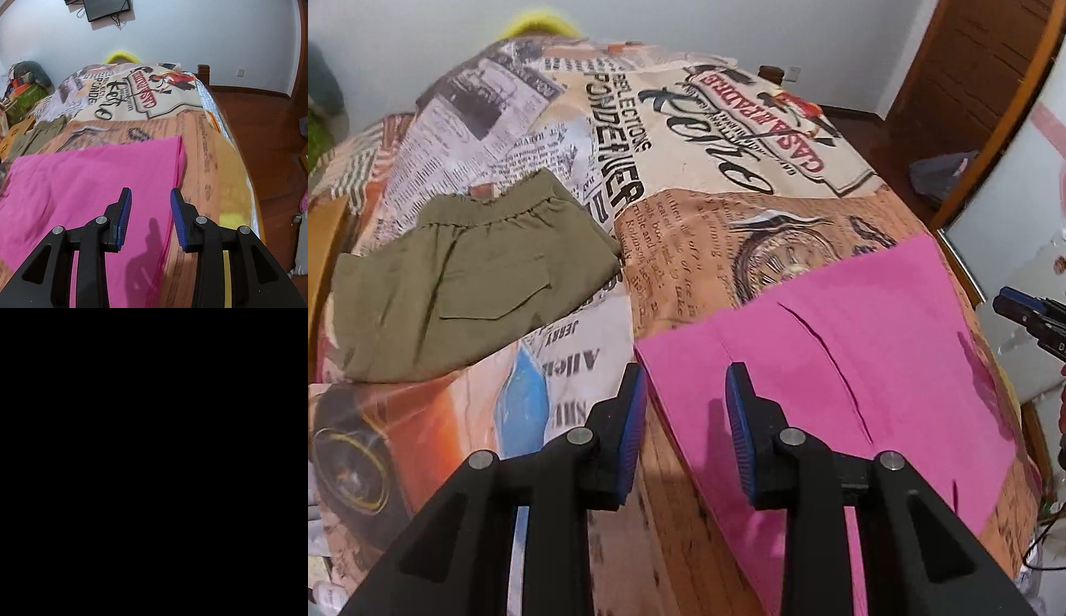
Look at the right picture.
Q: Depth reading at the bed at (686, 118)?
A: 40.8 cm
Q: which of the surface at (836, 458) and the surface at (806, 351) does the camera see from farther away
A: the surface at (806, 351)
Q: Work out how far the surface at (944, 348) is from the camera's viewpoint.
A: 23.8 cm
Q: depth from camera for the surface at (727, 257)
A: 26.4 cm
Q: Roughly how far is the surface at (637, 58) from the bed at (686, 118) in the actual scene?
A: 20.3 cm
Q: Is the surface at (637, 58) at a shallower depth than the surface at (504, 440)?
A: no
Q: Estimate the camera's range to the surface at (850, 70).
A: 142.8 cm
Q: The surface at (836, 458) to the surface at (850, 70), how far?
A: 218.3 cm
